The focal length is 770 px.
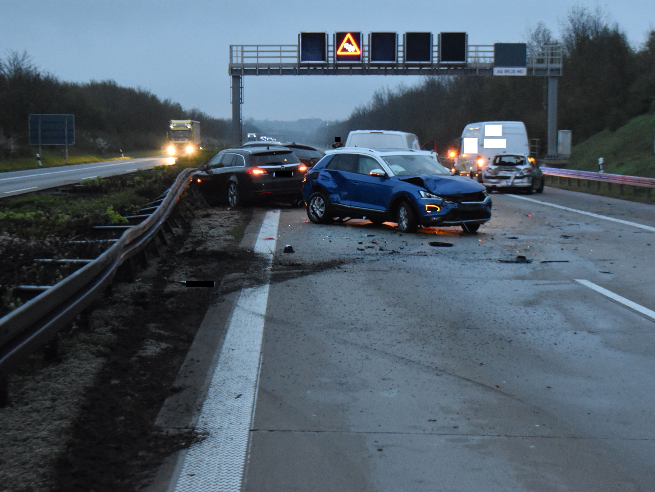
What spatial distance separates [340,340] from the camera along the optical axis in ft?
21.7

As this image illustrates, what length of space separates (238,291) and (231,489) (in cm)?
516

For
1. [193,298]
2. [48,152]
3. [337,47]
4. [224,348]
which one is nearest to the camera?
[224,348]

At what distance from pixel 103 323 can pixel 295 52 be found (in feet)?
119

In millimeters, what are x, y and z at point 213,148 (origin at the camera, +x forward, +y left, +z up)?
(52336, 7702, 6550)

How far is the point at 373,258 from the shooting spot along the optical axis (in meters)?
11.3

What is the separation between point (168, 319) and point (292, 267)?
3300mm

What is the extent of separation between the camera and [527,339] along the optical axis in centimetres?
668

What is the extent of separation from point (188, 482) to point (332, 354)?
254 cm

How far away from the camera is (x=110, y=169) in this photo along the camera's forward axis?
40.9m

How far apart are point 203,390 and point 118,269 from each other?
160 inches

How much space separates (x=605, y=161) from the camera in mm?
44328

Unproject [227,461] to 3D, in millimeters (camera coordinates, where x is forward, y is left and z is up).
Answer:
(4023, 520, -1119)

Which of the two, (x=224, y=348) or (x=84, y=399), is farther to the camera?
(x=224, y=348)

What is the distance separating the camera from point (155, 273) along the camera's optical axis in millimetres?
9771

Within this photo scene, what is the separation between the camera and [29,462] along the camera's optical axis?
153 inches

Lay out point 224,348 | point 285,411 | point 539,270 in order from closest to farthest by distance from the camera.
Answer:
point 285,411, point 224,348, point 539,270

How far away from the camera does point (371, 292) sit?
28.9 ft

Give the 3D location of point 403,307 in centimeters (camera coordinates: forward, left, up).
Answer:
(799, -78, -64)

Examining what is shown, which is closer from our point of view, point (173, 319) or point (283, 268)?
point (173, 319)

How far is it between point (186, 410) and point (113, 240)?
377 centimetres

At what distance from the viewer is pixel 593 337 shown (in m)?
6.76

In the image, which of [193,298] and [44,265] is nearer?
[44,265]
